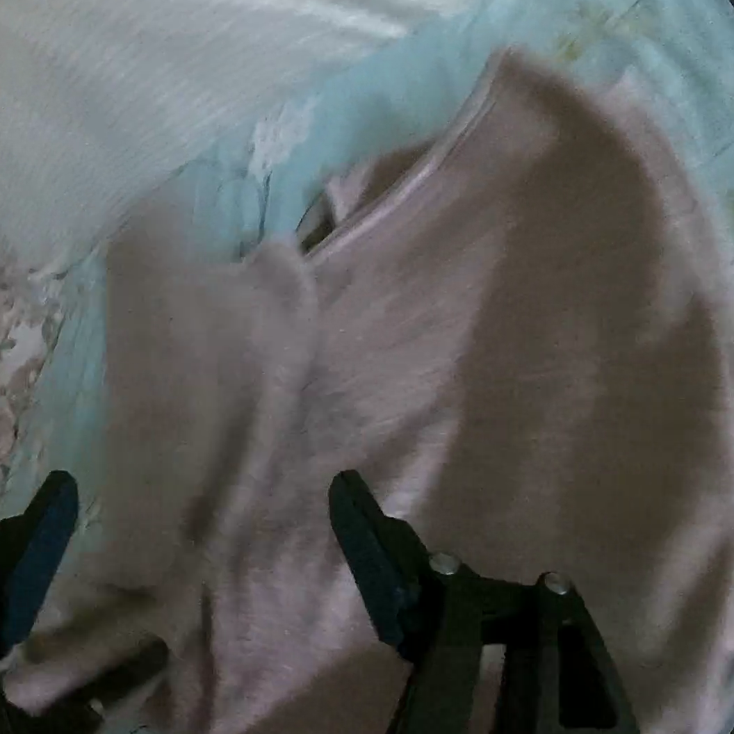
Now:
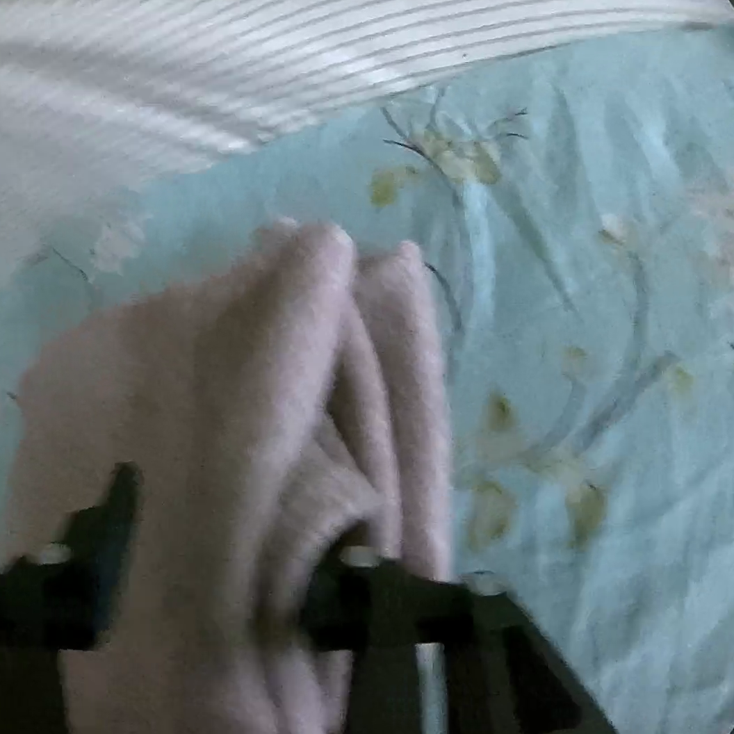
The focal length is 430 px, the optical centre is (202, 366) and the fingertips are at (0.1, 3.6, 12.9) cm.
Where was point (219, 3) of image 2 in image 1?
out of view
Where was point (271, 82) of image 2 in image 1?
out of view
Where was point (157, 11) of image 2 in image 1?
out of view
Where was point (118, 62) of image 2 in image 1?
out of view
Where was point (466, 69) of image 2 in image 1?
out of view
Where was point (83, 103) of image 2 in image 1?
out of view
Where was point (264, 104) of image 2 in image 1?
out of view
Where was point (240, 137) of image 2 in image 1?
[399, 21]
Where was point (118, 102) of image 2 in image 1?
out of view
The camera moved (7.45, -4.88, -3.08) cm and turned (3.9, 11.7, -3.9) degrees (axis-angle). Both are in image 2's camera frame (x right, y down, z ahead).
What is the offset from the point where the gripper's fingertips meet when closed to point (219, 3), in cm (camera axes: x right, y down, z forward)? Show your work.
In image 1: out of view, so can't triangulate
Depth by eye ≈ 17.7 cm
Right of the camera ≈ 1.0 cm
Down from the camera ≈ -20.5 cm
Offset = (right, down, depth) - fingertips = (1.0, -20.5, 17.7) - (0.1, 3.6, 12.9) = (0.9, -24.1, 4.8) cm
Is that point where the fingertips would close? no
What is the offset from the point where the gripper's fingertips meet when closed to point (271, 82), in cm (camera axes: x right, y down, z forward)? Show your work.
In image 1: out of view, so can't triangulate
Depth by eye ≈ 21.5 cm
Right of the camera ≈ 4.2 cm
Down from the camera ≈ -17.1 cm
Offset = (right, down, depth) - fingertips = (4.2, -17.1, 21.5) - (0.1, 3.6, 12.9) = (4.1, -20.7, 8.6) cm
Is that point where the fingertips would close? no
